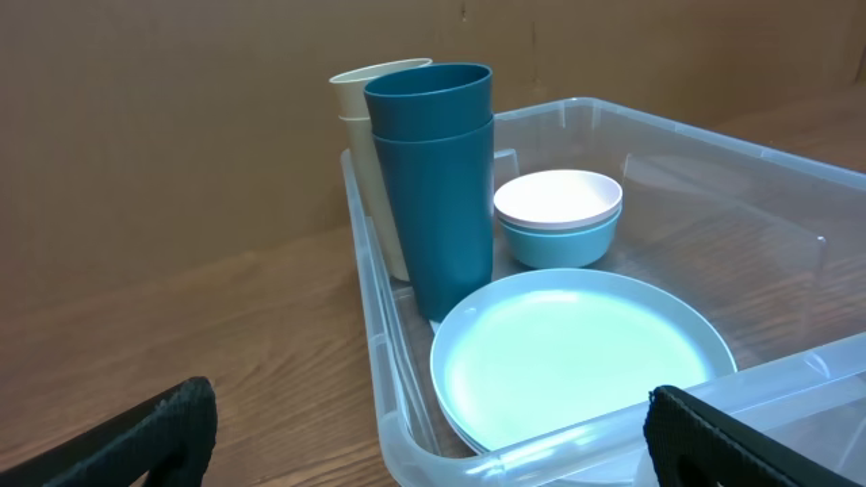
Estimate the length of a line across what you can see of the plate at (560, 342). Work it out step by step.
Physical size ≈ 18.8 cm
Opposite edges: (435, 385), (684, 304)
Size in pixels = √((684 − 435)² + (385 − 304)²) = 262 px
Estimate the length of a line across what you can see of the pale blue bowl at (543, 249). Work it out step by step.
Physical size ≈ 9.4 cm
Opposite edges: (508, 246), (614, 236)
Size in pixels = √((614 − 508)² + (246 − 236)²) = 106 px
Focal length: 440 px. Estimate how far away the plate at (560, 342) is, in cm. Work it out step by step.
Depth = focal length × physical size / size in pixels = 440 × 18.8 / 262 = 31.6 cm
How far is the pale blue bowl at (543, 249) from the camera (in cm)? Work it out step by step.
Depth = focal length × physical size / size in pixels = 440 × 9.4 / 106 = 39.0 cm
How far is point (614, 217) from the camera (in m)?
0.386
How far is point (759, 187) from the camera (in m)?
0.291
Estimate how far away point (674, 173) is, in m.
0.367
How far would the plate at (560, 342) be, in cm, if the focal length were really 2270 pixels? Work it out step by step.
Depth = focal length × physical size / size in pixels = 2270 × 18.8 / 262 = 162.9 cm
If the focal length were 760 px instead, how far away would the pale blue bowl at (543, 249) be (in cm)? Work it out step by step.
Depth = focal length × physical size / size in pixels = 760 × 9.4 / 106 = 67.4 cm
